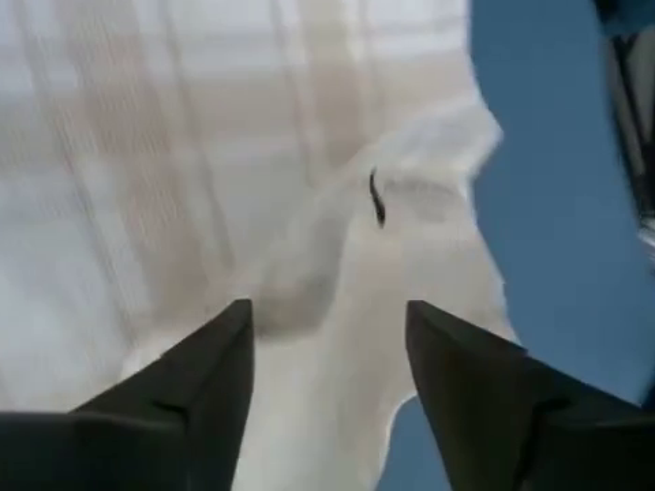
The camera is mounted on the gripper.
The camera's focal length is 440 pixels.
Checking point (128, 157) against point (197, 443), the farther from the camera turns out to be point (128, 157).
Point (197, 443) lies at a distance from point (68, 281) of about 3.6 in.
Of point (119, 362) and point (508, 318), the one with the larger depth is point (508, 318).
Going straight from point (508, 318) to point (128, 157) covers 7.9 in.
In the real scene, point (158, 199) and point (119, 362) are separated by 2.1 in, point to point.
